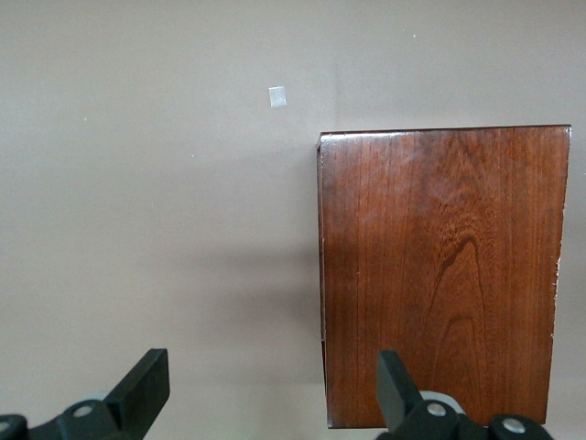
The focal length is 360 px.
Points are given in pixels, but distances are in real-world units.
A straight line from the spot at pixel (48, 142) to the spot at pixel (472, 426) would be 27 inches long.
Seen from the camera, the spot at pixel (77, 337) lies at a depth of 25 inches.
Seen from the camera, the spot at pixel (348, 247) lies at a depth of 15 inches.
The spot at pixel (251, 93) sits 22 inches from the camera.
